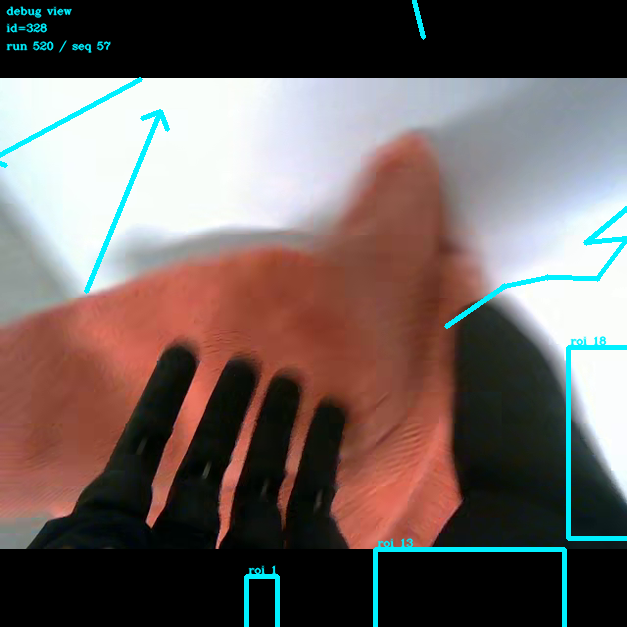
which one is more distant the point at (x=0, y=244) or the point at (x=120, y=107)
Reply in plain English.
The point at (x=0, y=244) lies farther out.
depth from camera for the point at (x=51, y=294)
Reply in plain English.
Close to 22.7 inches.
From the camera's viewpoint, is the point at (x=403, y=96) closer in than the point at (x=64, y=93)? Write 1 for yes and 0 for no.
1
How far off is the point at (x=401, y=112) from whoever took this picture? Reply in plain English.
Its depth is about 7.3 inches.
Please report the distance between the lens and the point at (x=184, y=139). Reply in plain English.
About 11.1 inches.
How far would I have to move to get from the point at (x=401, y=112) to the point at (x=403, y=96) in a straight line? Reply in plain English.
About 0.3 inches apart.
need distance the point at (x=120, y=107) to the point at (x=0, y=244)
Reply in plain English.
I get 15.0 inches.
